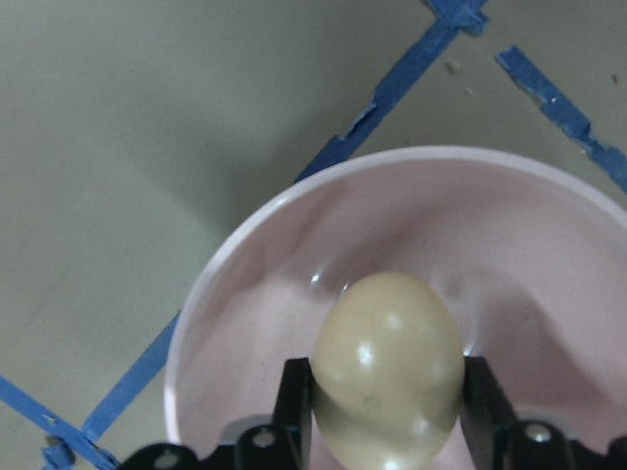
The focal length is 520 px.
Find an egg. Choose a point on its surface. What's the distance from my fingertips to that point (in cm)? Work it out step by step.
Where the fingertips would meet: at (383, 390), depth ≈ 16.0 cm
Egg: at (387, 359), depth ≈ 14.0 cm
Ahead = object depth - fingertip depth = 14.0 - 16.0 = -2.0 cm
Right of the fingertips ≈ -0.1 cm
Down from the fingertips ≈ -1.6 cm
Total distance = sqrt(ahead^2 + right^2 + down^2) = sqrt((-2.0)^2 + (-0.1)^2 + (-1.6)^2) = 2.6 cm
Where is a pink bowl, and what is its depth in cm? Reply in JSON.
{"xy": [559, 290], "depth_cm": 19.4}
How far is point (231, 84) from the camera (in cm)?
19.7
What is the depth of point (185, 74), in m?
0.196
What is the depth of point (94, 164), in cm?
20.3
